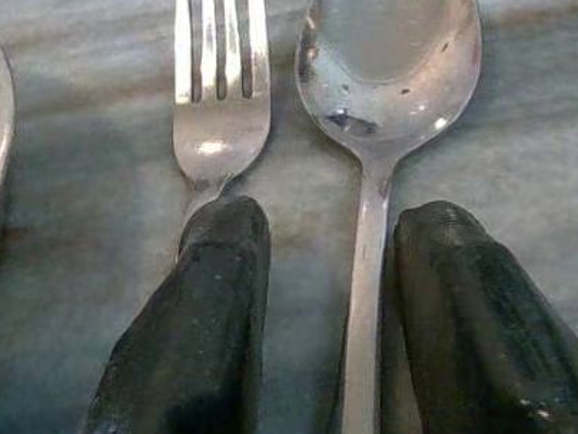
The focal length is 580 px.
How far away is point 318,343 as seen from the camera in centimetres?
9.3

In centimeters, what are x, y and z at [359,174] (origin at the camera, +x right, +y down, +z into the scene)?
(1.4, -0.9, 11.5)

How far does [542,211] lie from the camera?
0.10 meters

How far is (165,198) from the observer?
118mm

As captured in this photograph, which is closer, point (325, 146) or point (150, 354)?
point (150, 354)

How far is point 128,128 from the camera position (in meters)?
0.13

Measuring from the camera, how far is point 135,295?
0.344ft

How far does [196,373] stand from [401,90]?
0.300 ft

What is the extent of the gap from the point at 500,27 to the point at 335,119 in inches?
1.82

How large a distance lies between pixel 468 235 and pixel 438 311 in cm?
1.6

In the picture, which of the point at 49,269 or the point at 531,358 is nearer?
the point at 531,358

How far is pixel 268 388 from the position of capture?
90 mm

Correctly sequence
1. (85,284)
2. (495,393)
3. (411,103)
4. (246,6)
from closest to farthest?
(495,393) < (85,284) < (411,103) < (246,6)

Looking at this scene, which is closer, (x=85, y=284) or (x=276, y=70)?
(x=85, y=284)

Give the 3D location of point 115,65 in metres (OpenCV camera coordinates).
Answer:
(-0.046, -0.040, 0.149)

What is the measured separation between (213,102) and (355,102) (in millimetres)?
32

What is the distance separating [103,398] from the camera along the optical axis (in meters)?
0.06

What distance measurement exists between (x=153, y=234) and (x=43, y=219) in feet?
0.09

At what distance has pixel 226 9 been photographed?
14.7 centimetres

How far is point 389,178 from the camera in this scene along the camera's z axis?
112 millimetres

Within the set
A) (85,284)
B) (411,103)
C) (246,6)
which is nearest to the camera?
(85,284)

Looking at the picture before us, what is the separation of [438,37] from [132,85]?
76 millimetres

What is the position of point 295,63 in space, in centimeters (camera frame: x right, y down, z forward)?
(0.1, -3.6, 13.5)
